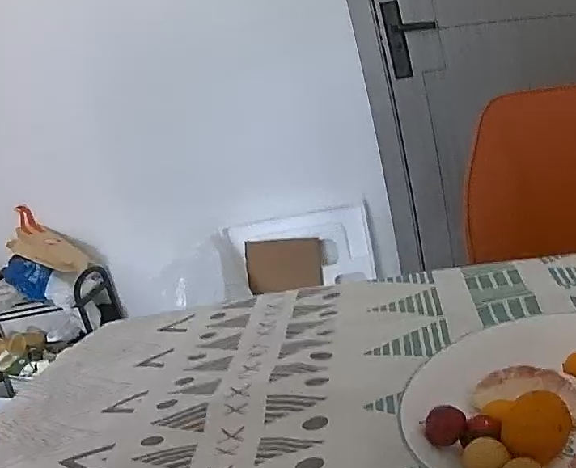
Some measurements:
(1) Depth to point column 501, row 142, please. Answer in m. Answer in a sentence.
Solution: The range from the camera to point column 501, row 142 is 0.756 meters.
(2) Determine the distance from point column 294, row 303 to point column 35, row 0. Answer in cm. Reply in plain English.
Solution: Straight-line distance, point column 294, row 303 to point column 35, row 0: 166.1 centimeters.
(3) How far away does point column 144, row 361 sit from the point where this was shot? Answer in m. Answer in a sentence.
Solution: Point column 144, row 361 has a depth from the camera of 0.593 meters.
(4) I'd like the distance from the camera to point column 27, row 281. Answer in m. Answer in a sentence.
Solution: Looking through the camera, point column 27, row 281 is about 1.807 meters away.
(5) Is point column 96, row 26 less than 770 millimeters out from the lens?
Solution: no
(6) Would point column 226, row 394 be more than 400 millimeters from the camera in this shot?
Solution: yes
